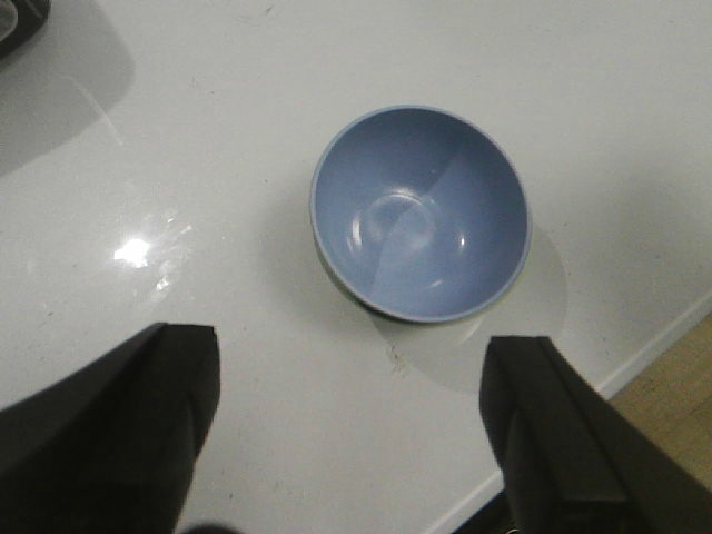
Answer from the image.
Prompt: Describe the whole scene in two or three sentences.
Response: An empty blue-grey bowl sits on a shiny white surface that reflects a bright light. Two dark, blurry gripper fingers reach in from the bottom of the view. A wood-coloured area shows past the edge of the surface at the lower right, and part of a dark object is visible in the top left corner.

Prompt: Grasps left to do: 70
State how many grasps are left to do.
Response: 70 grasps

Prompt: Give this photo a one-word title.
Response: Bowl

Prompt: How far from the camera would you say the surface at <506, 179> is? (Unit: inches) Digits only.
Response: 13.5

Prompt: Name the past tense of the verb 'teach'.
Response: Taught

